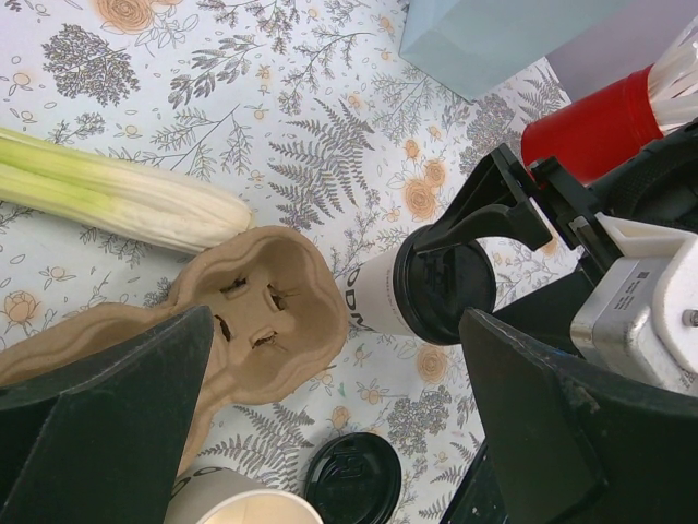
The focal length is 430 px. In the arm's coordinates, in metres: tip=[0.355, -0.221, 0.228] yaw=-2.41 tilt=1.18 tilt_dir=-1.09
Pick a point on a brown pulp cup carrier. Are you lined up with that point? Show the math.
Brown pulp cup carrier: pixel (265, 283)
Spot straight below the gripper: (198, 343)
Offset right in the picture ≈ 0.037 m
Offset up in the picture ≈ 0.044 m
Picture right, in the arm's axes = (cos(yaw), sin(yaw)) = (cos(-2.41), sin(-2.41)) = (-0.744, -0.668)
Picture up, in the arm's axes = (-sin(yaw), cos(yaw)) = (0.668, -0.744)
Move = offset right × picture right + offset up × picture up = 0.037 × (-0.744, -0.668) + 0.044 × (0.668, -0.744) = (0.002, -0.057) m
New position = tip + move = (0.355, -0.221) + (0.002, -0.057) = (0.357, -0.278) m
Length of the move = √(0.002² + (-0.057)²) = 0.057 m
Lined up (within 0.02 m)? 0.057 ≥ 0.02, so no
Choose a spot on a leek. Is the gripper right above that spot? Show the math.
Leek: pixel (164, 207)
Spot straight below the gripper: (198, 343)
Offset right in the picture ≈ -0.039 m
Offset up in the picture ≈ 0.086 m
Picture right, in the arm's axes = (cos(yaw), sin(yaw)) = (cos(-2.41), sin(-2.41)) = (-0.744, -0.668)
Picture up, in the arm's axes = (-sin(yaw), cos(yaw)) = (0.668, -0.744)
Move = offset right × picture right + offset up × picture up = -0.039 × (-0.744, -0.668) + 0.086 × (0.668, -0.744) = (0.086, -0.038) m
New position = tip + move = (0.355, -0.221) + (0.086, -0.038) = (0.441, -0.259) m
Length of the move = √(0.086² + (-0.038)²) = 0.094 m
Lined up (within 0.02 m)? 0.094 ≥ 0.02, so no
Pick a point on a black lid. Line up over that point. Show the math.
Black lid: pixel (354, 474)
Spot straight below the gripper: (198, 343)
Offset right in the picture ≈ 0.135 m
Offset up in the picture ≈ -0.105 m
Picture right, in the arm's axes = (cos(yaw), sin(yaw)) = (cos(-2.41), sin(-2.41)) = (-0.744, -0.668)
Picture up, in the arm's axes = (-sin(yaw), cos(yaw)) = (0.668, -0.744)
Move = offset right × picture right + offset up × picture up = 0.135 × (-0.744, -0.668) + (-0.105) × (0.668, -0.744) = (-0.171, -0.012) m
New position = tip + move = (0.355, -0.221) + (-0.171, -0.012) = (0.184, -0.233) m
Length of the move = √((-0.171)² + (-0.012)²) = 0.171 m
Already lined up (within 0.02 m)? 0.171 ≥ 0.02, so no
